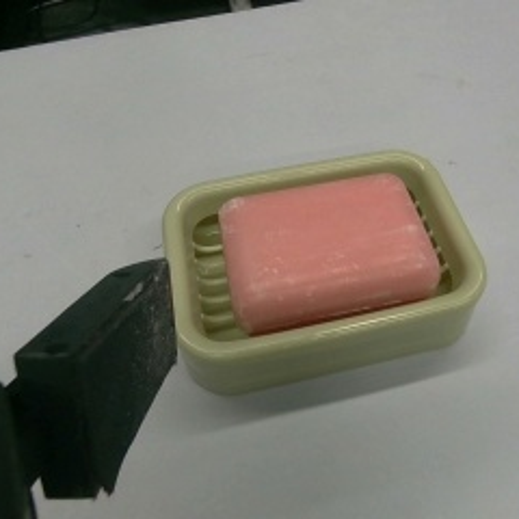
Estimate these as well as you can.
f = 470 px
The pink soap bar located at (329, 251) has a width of 5 cm.
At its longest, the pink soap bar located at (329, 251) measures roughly 7 cm.
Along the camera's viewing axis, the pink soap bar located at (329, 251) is 17 cm out.
